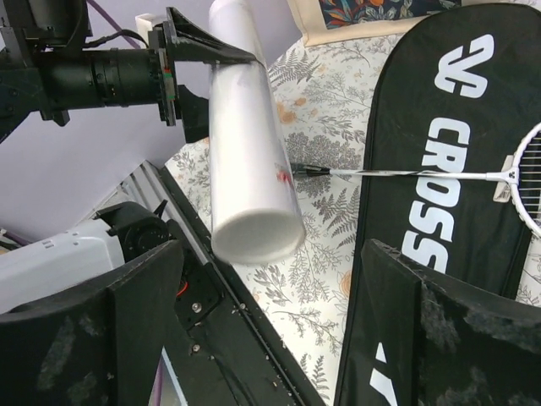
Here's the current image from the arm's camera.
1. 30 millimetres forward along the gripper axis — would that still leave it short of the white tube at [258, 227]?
yep
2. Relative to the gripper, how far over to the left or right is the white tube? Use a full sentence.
Measured left/right from the fingertips, the white tube sits 9 millimetres to the left.
